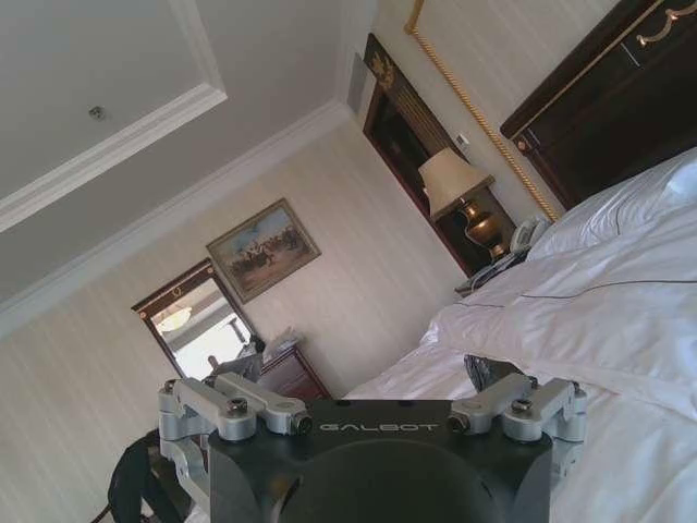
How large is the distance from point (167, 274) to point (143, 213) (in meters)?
0.553

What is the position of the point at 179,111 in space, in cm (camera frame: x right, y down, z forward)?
(-109.6, -102.4, 282.9)

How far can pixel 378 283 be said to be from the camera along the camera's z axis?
381.4cm

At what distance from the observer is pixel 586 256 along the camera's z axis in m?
0.974

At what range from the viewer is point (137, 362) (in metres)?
3.556

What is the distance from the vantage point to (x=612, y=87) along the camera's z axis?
1.518 m

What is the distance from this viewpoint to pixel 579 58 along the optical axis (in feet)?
5.068

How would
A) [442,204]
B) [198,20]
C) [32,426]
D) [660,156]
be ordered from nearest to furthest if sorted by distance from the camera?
1. [660,156]
2. [198,20]
3. [442,204]
4. [32,426]

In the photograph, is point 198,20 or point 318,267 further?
point 318,267

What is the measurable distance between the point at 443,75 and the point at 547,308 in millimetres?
1902

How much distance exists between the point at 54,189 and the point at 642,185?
3112mm

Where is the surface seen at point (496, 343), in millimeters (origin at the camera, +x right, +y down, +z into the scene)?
(362, 187, 1011)

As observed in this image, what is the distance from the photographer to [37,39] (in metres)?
1.863

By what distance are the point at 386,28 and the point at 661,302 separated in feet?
8.444

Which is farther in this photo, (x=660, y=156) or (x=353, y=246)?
(x=353, y=246)

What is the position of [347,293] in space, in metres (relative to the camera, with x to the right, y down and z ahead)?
(0.040, 0.253, 3.781)

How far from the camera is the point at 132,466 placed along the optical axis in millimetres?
2673

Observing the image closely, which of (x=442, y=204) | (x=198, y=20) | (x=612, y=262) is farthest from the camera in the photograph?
(x=442, y=204)

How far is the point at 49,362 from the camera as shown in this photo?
137.91 inches

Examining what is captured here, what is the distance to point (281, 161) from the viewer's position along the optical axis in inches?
153.79

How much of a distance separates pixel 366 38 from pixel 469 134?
103.1 centimetres

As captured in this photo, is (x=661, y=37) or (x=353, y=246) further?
(x=353, y=246)

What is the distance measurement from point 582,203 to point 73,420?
392.8 cm
